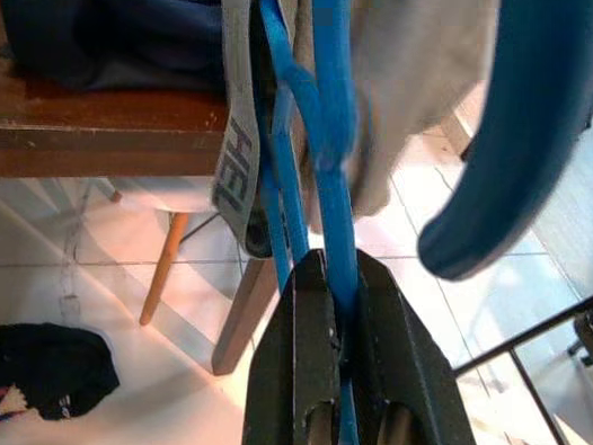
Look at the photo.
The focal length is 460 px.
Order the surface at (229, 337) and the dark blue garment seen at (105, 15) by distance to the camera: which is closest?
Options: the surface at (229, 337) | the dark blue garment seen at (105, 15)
the dark blue garment seen at (105, 15)

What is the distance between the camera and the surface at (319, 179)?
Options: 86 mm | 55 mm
86 mm

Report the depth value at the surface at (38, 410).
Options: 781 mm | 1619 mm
781 mm

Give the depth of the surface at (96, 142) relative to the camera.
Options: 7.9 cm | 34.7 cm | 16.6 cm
34.7 cm

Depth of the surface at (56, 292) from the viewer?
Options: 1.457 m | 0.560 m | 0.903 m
0.903 m

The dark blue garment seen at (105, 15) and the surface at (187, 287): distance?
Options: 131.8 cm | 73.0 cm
73.0 cm

